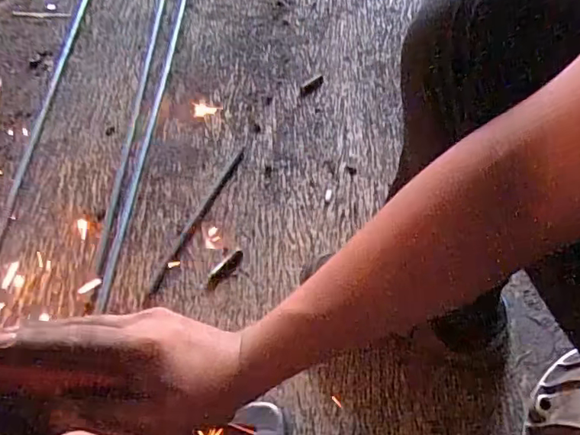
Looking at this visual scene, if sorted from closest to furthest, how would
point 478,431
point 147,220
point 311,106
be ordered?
point 478,431, point 147,220, point 311,106

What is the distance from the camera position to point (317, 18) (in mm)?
1003

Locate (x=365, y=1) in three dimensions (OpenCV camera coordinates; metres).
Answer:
(0.152, -0.431, 1.013)

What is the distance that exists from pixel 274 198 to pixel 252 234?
7.0 centimetres

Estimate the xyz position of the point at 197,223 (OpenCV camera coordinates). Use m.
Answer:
(-0.135, 0.009, 0.782)

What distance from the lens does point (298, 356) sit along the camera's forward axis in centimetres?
35.2

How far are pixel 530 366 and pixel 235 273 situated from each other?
0.418 metres

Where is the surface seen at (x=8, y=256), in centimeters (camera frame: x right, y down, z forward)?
(-40.3, 5.5, 79.0)

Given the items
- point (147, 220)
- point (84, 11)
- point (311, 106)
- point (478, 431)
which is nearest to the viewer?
point (478, 431)

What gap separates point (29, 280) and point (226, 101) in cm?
41.2

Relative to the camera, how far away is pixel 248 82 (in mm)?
933

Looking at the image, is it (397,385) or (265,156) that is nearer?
(397,385)

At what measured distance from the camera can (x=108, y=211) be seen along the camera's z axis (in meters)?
0.828

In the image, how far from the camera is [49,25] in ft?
3.519

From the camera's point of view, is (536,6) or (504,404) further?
(536,6)

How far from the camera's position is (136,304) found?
0.732m

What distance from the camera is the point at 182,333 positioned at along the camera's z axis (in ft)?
1.149

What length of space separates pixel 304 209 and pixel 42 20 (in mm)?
708

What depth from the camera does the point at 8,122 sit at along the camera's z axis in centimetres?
94.0

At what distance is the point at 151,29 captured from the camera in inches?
40.33

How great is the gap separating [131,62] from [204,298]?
19.89 inches

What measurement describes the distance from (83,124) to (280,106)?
34.2 centimetres

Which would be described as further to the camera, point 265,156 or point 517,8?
point 517,8
